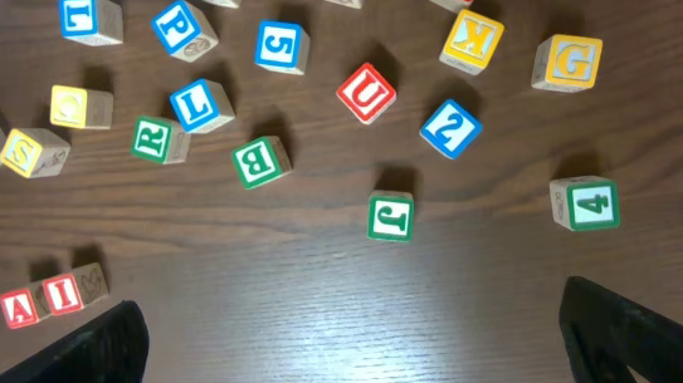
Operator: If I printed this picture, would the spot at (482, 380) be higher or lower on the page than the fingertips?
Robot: lower
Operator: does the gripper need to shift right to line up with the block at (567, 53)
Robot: yes
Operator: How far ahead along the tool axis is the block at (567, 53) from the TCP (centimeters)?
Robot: 19.2
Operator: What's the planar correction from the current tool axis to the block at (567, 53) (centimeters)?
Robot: right by 14.2; up by 3.5
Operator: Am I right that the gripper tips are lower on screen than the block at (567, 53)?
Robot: yes
